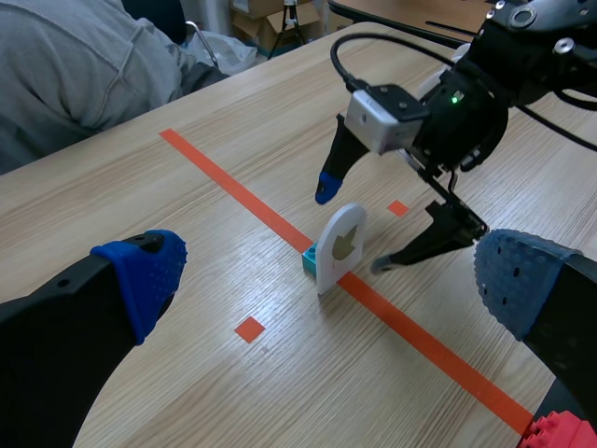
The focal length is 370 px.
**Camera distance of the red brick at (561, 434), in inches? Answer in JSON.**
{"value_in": 9.6}

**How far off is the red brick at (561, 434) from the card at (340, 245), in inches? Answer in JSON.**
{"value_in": 8.0}

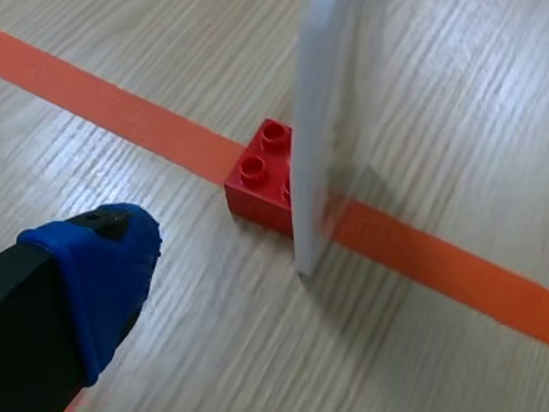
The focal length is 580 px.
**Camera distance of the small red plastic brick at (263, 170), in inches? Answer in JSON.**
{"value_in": 7.7}

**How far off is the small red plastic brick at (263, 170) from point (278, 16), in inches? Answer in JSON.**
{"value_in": 3.9}

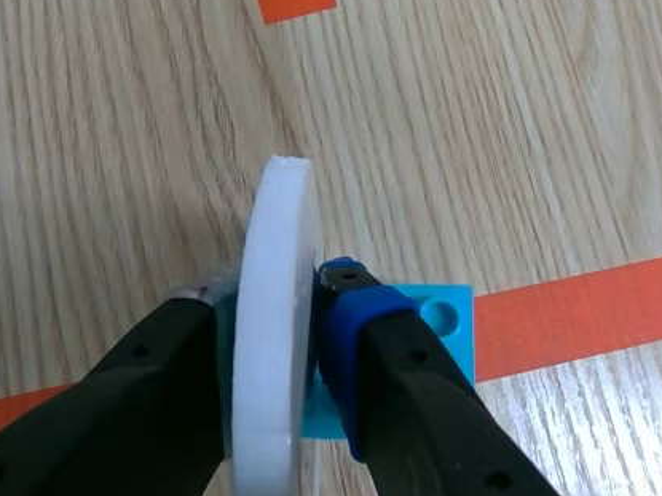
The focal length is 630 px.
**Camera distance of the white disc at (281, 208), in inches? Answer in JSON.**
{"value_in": 3.6}

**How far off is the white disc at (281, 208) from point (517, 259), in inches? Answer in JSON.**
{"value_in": 3.3}

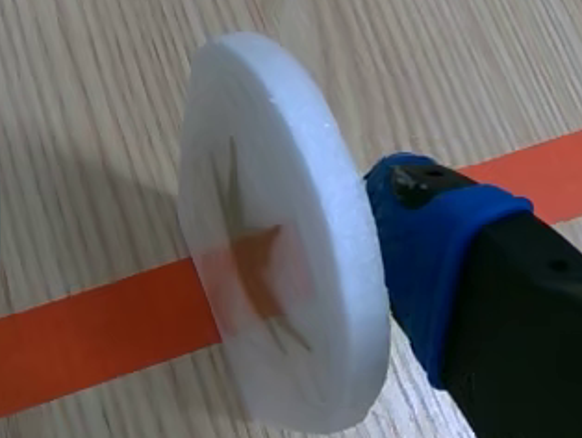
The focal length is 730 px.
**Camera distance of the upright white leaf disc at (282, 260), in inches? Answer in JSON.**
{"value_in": 3.8}

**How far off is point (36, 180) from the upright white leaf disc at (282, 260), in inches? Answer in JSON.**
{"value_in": 3.5}

